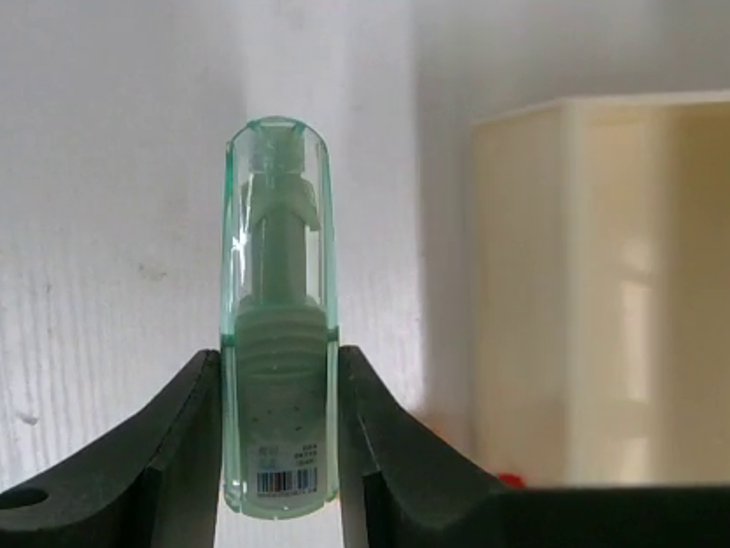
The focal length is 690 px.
[request] Is the spot at pixel <296, 184> less than 9.2 inches away from where the picture was taken?
[reply] Yep.
[request] Tell me how far into the scene the spot at pixel <65, 90> sits, measured from the camera. Report lengths in inches.
[reply] 8.0
[request] Is the spot at pixel <282, 382> more remote from the camera than the spot at pixel <147, 53>?
[reply] Nope.
[request] Is the spot at pixel <2, 321> in excess of 16 inches from the lens?
[reply] Nope.
[request] How far off is the spot at pixel <172, 181> from whoever took this picture, in inches?
[reply] 8.3
